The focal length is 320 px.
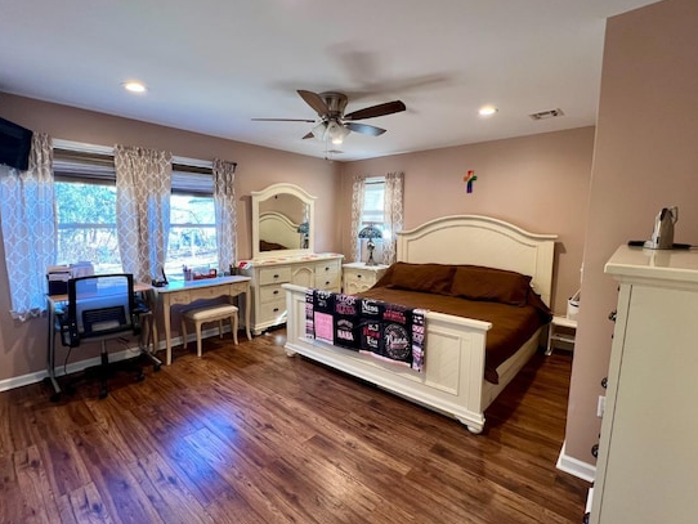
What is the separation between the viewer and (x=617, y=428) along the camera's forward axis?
0.93m

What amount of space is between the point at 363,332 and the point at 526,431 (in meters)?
1.31

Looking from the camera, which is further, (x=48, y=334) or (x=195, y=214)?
(x=195, y=214)

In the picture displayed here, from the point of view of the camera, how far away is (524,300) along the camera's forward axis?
3281mm

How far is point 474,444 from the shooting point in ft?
6.78

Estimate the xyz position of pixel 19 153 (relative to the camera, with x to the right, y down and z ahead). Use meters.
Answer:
(-2.55, -0.84, 2.56)

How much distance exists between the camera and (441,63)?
2013mm

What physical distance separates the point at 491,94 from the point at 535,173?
1.47 meters

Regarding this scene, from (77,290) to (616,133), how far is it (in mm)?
3645

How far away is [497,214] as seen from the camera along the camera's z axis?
151 inches

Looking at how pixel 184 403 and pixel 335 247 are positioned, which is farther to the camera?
pixel 335 247

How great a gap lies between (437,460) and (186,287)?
2.68 metres

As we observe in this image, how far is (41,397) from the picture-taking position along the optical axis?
8.59 ft

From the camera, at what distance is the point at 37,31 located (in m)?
1.74

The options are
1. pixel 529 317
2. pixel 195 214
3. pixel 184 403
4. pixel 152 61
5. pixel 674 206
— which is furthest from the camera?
pixel 195 214

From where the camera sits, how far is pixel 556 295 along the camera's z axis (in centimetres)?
353

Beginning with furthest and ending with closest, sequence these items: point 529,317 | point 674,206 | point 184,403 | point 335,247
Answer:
point 335,247 > point 529,317 > point 184,403 > point 674,206

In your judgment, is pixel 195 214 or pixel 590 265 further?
pixel 195 214

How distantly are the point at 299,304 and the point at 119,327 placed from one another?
151 cm

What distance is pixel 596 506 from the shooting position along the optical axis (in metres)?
0.98

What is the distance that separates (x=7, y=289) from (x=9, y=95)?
153 cm

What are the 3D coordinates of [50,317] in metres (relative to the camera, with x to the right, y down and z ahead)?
(-2.53, 0.47, 2.80)

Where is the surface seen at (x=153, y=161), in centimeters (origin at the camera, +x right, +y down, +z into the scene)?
(-198, -102, 333)
